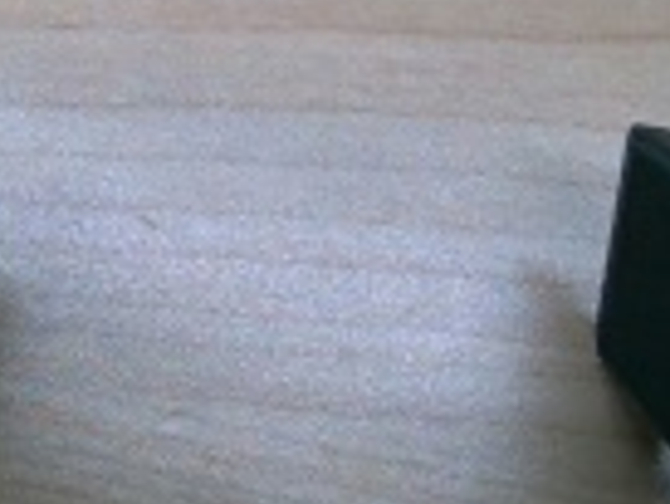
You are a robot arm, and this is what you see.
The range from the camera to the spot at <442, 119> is 0.121 metres.
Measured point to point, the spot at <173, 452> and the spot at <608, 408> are 0.043 metres apart.
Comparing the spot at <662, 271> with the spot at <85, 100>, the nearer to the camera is the spot at <662, 271>.
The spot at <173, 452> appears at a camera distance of 0.103 metres.
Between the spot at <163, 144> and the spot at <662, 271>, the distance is 0.054 metres.
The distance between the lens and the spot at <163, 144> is 0.116 metres.
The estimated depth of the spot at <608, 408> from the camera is 0.111 metres.
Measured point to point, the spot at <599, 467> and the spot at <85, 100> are 0.065 metres apart.
